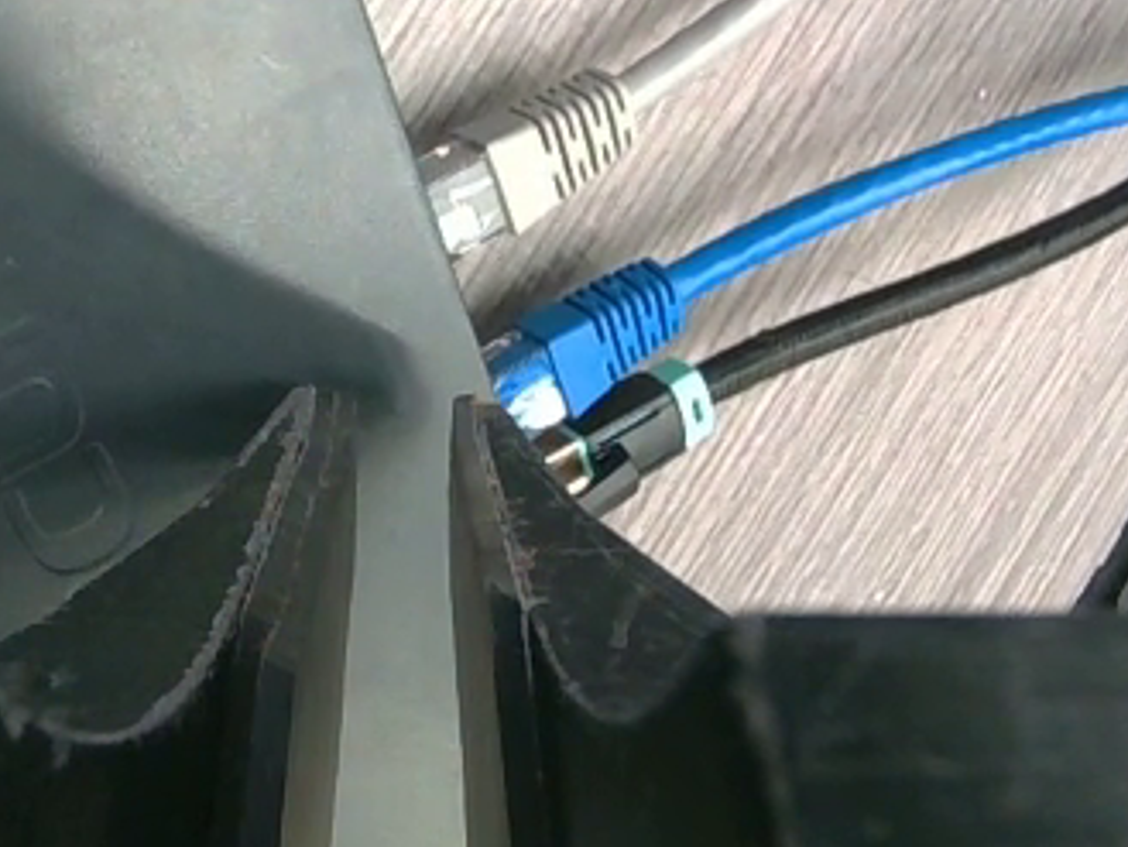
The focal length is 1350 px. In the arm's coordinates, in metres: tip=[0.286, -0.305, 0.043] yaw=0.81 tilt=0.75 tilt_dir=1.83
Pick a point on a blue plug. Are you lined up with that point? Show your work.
Blue plug: pixel (591, 334)
Going straight down, the gripper lands at: (370, 406)
Offset right in the image ≈ 0.037 m
Offset up in the image ≈ 0.000 m
Image right, in the arm's axes = (cos(yaw), sin(yaw)) = (cos(0.81), sin(0.81)) = (0.689, 0.724)
Image up, in the arm's axes = (-sin(yaw), cos(yaw)) = (-0.724, 0.689)
Move = offset right * image right + offset up * image up = 0.037 * (0.689, 0.724) + 0.000 * (-0.724, 0.689) = (0.025, 0.027) m
Goal = tip + move = (0.286, -0.305) + (0.025, 0.027) = (0.311, -0.278) m
Distance to move = sqrt(0.025^2 + 0.027^2) = 0.037 m
Lined up (within 0.02 m)? 0.037 >= 0.02, so no
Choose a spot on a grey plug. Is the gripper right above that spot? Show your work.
Grey plug: pixel (533, 152)
Going straight down, the gripper lands at: (370, 406)
Offset right in the image ≈ 0.026 m
Offset up in the image ≈ 0.025 m
Image right, in the arm's axes = (cos(yaw), sin(yaw)) = (cos(0.81), sin(0.81)) = (0.689, 0.724)
Image up, in the arm's axes = (-sin(yaw), cos(yaw)) = (-0.724, 0.689)
Move = offset right * image right + offset up * image up = 0.026 * (0.689, 0.724) + 0.025 * (-0.724, 0.689) = (0.000, 0.036) m
Goal = tip + move = (0.286, -0.305) + (0.000, 0.036) = (0.286, -0.269) m
Distance to move = sqrt(0.000^2 + 0.036^2) = 0.036 m
Lined up (within 0.02 m)? 0.036 >= 0.02, so no
